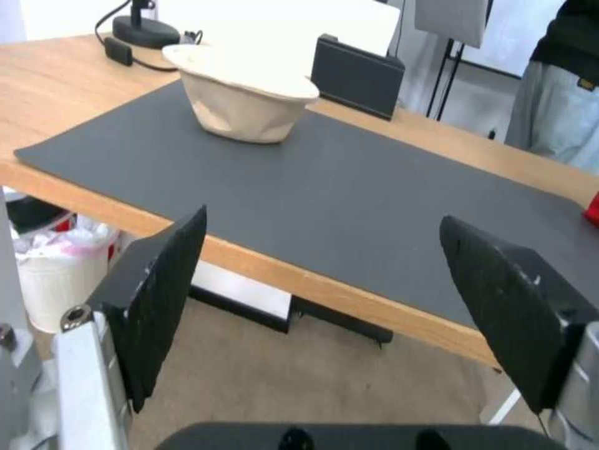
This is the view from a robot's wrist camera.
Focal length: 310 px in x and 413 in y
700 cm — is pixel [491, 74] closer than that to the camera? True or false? true
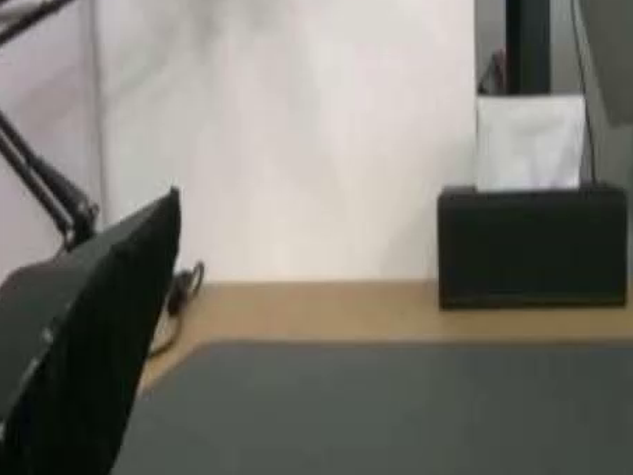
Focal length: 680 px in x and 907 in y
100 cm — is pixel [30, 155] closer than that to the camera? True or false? true
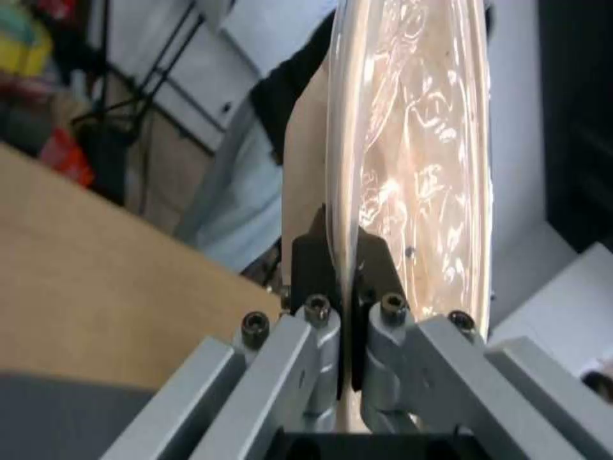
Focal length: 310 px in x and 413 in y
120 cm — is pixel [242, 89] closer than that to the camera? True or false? false
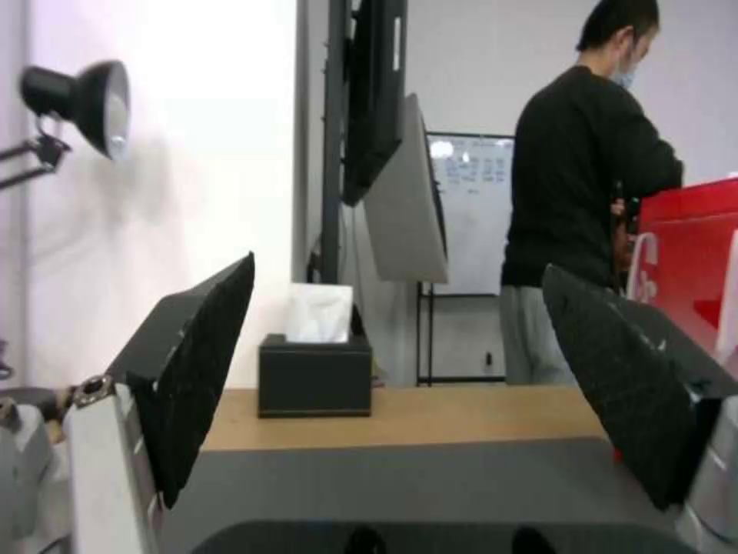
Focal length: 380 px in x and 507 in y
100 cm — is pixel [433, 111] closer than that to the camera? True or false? false
